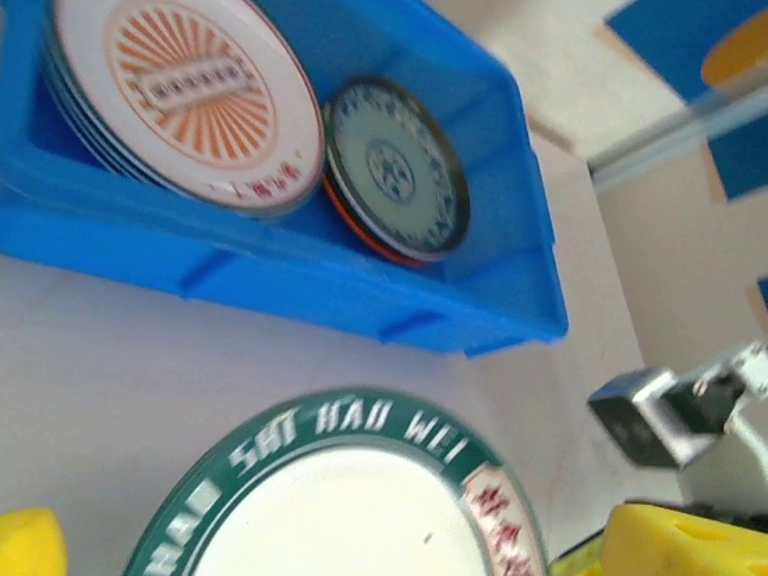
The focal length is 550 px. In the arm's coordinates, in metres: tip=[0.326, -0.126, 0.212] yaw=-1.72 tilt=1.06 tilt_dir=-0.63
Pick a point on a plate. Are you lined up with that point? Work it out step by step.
Plate: pixel (336, 557)
Where the gripper would land if lowered straight down: (139, 554)
Gap right in the picture ≈ 0.077 m
Gap up in the picture ≈ 0.001 m
Picture right, in the arm's axes = (cos(yaw), sin(yaw)) = (cos(-1.72), sin(-1.72)) = (-0.149, -0.989)
Picture up, in the arm's axes = (-sin(yaw), cos(yaw)) = (0.989, -0.149)
Move = gap right · picture right + gap up · picture up = 0.077 · (-0.149, -0.989) + 0.001 · (0.989, -0.149) = (-0.010, -0.076) m
Goal = tip + move = (0.326, -0.126) + (-0.010, -0.076) = (0.316, -0.202) m
Length of the move = √((-0.010)² + (-0.076)²) = 0.077 m
Lined up (within 0.02 m)? 0.077 ≥ 0.02, so no
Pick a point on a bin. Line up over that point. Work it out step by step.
Bin: pixel (268, 264)
Where the gripper would land if lowered straight down: (139, 554)
Gap right in the picture ≈ 0.056 m
Gap up in the picture ≈ 0.131 m
Picture right, in the arm's axes = (cos(yaw), sin(yaw)) = (cos(-1.72), sin(-1.72)) = (-0.149, -0.989)
Picture up, in the arm's axes = (-sin(yaw), cos(yaw)) = (0.989, -0.149)
Move = gap right · picture right + gap up · picture up = 0.056 · (-0.149, -0.989) + 0.131 · (0.989, -0.149) = (0.121, -0.075) m
Goal = tip + move = (0.326, -0.126) + (0.121, -0.075) = (0.447, -0.201) m
Length of the move = √(0.121² + (-0.075)²) = 0.142 m
Lined up before moving (within 0.02 m)? 0.142 ≥ 0.02, so no
